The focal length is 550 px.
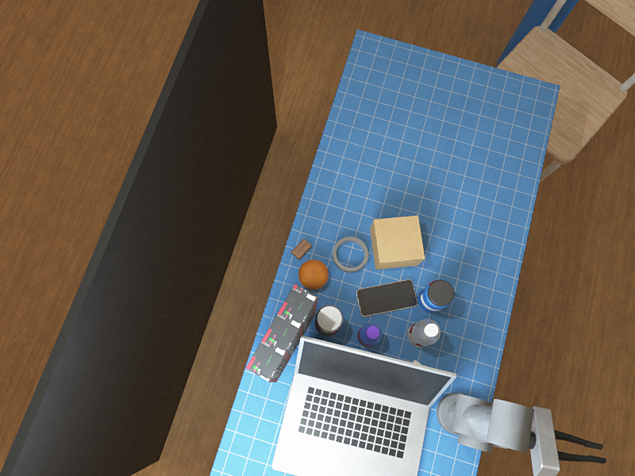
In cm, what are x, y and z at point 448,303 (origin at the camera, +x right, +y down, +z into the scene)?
(31.4, 15.8, 132.8)

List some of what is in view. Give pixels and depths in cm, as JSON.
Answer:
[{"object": "can", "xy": [329, 320], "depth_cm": 131.4}, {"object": "box", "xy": [283, 335], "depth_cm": 112.1}, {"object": "laptop", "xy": [355, 412], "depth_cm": 136.7}]

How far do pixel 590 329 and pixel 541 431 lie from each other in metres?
1.241

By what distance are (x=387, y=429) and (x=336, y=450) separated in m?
0.134

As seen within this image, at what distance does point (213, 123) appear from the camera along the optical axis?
155.4 cm

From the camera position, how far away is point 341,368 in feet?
4.256

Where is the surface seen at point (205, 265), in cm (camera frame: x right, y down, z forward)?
(-39.7, 9.8, 196.5)

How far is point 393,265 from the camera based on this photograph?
1438 millimetres

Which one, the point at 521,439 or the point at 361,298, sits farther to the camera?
the point at 361,298

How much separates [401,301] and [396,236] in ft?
0.577

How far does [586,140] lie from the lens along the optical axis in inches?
80.00

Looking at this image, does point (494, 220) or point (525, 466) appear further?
point (525, 466)

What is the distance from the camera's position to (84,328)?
111.6 centimetres

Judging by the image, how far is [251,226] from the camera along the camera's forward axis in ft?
7.872

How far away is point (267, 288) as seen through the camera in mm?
2332

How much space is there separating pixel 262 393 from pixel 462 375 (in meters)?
0.510

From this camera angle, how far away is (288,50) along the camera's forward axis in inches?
103.21

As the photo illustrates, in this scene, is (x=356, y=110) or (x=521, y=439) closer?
(x=521, y=439)
